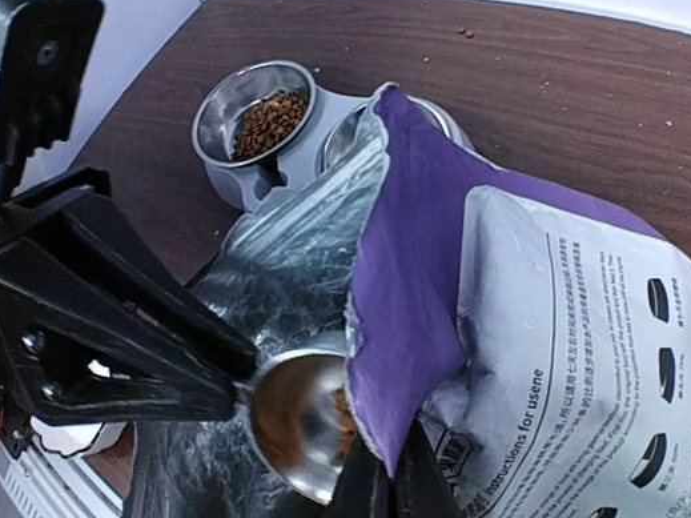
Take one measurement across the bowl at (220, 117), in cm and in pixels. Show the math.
Actual span ≈ 13.9 cm
Edges: (199, 154), (308, 73)
Apparent span = √((308 - 199)² + (154 - 73)²) = 136 px
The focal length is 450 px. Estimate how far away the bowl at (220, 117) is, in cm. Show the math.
Depth = focal length · actual span / apparent span = 450 · 13.9 / 136 = 46.0 cm
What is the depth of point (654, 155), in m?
0.376
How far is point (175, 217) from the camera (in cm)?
47.4
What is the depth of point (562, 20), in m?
0.501
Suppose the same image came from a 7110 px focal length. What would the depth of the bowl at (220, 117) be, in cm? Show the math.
Depth = focal length · actual span / apparent span = 7110 · 13.9 / 136 = 726.7 cm
